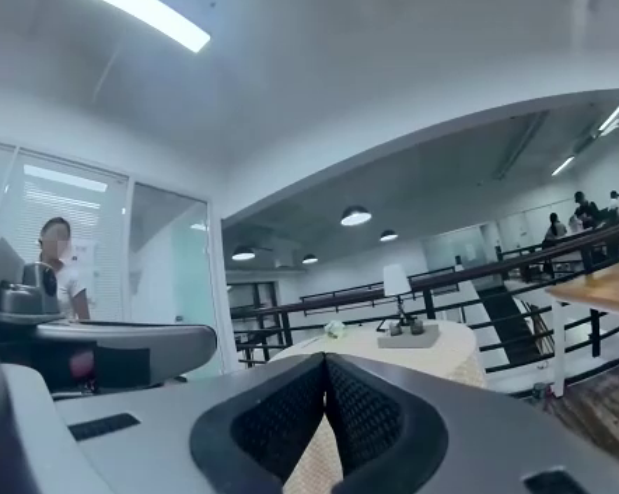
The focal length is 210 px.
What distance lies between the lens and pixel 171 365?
0.101 m

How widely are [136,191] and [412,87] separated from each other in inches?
111.31

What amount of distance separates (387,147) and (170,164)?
2.345 meters

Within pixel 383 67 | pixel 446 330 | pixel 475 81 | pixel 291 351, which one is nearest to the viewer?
pixel 446 330

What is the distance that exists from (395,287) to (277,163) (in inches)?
69.75

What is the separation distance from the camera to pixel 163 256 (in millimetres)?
2151

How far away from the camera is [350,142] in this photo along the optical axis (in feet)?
5.762

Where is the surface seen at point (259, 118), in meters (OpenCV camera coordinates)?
(-0.655, -1.646, 2.480)

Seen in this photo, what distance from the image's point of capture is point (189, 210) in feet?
7.870

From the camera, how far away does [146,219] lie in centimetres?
196.7

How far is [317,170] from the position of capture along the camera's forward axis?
6.245 ft

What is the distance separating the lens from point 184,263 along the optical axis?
2.368 m

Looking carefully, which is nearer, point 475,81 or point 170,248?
point 475,81

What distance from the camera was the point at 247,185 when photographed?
2.422 m

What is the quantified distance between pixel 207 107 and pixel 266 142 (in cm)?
84.2

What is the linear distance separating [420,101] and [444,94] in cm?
21.5

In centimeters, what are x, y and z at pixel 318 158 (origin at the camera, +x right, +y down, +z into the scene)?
(7.8, -83.0, 191.6)

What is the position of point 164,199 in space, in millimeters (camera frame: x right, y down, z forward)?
(-1622, -534, 2132)

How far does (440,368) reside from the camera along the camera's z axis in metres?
0.514

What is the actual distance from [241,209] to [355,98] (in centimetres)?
168.8

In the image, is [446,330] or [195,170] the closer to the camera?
[446,330]

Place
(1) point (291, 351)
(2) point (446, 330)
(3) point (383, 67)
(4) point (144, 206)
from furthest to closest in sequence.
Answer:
(4) point (144, 206), (3) point (383, 67), (1) point (291, 351), (2) point (446, 330)

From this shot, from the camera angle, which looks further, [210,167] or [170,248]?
[210,167]
